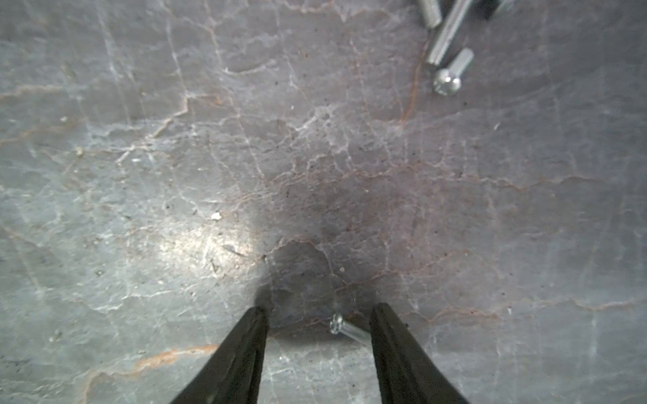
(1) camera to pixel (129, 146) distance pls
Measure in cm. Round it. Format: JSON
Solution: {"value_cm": 8}
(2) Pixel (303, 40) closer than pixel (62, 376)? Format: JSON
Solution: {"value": true}
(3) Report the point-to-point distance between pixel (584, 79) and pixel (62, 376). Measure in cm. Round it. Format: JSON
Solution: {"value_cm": 24}
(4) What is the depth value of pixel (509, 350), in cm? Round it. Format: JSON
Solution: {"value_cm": 10}
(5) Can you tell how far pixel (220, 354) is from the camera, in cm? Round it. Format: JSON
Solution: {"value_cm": 7}
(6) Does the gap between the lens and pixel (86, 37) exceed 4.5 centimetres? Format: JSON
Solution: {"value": true}
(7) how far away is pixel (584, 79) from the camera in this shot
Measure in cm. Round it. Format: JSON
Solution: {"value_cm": 8}
